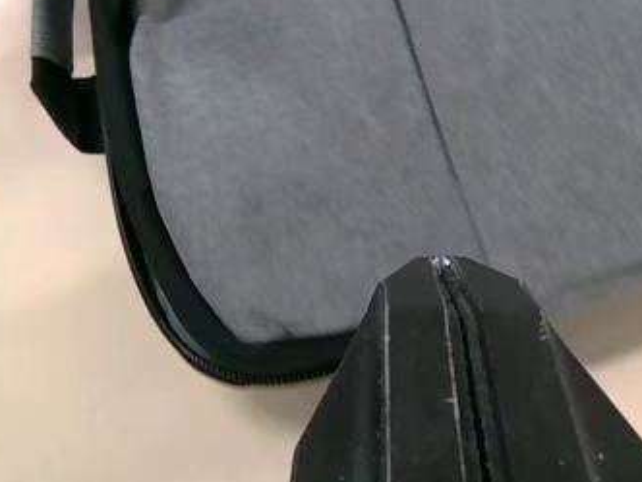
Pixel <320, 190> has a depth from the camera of 18.1 centimetres.
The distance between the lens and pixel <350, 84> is 19.1 centimetres.
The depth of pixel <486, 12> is 19.4 centimetres.
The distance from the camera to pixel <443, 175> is 17.7 centimetres.
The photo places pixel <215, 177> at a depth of 19.0 centimetres.
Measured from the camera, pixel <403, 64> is 19.1 centimetres away.
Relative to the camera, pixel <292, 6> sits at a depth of 20.3 centimetres.
